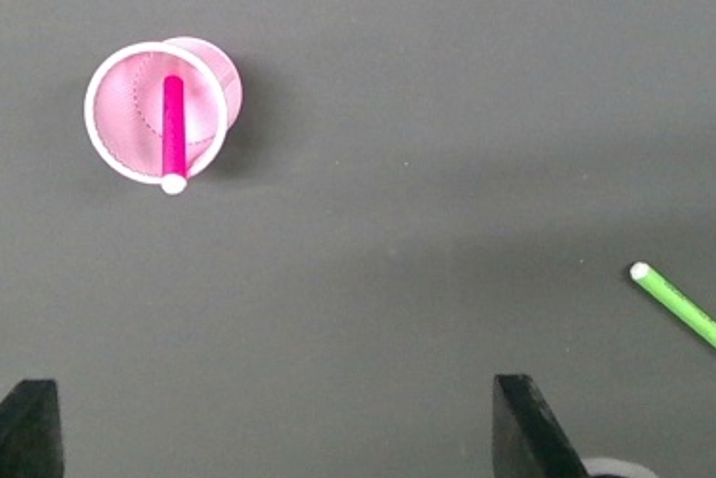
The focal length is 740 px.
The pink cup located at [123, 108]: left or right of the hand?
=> Left
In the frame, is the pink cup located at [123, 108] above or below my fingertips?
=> Above
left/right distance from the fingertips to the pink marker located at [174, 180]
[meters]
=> 0.08 meters left
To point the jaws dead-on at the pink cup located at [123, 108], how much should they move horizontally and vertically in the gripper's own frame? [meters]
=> 0.13 meters left and 0.06 meters up
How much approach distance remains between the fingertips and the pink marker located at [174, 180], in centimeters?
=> 29 centimeters
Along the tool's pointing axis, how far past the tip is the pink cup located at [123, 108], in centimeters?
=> 36 centimeters
